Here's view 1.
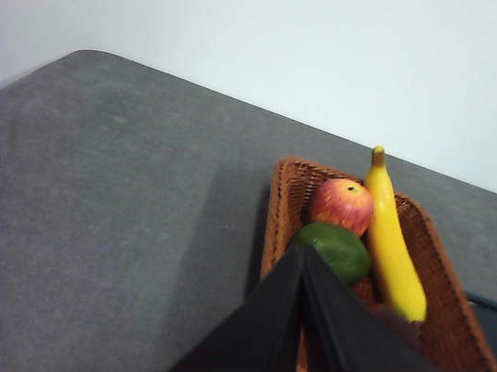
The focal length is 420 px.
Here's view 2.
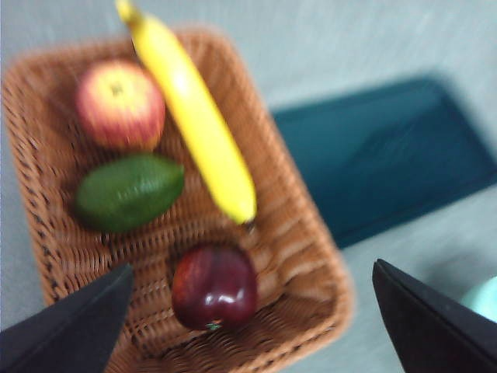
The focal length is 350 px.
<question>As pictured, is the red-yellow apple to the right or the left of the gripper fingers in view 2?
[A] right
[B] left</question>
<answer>[B] left</answer>
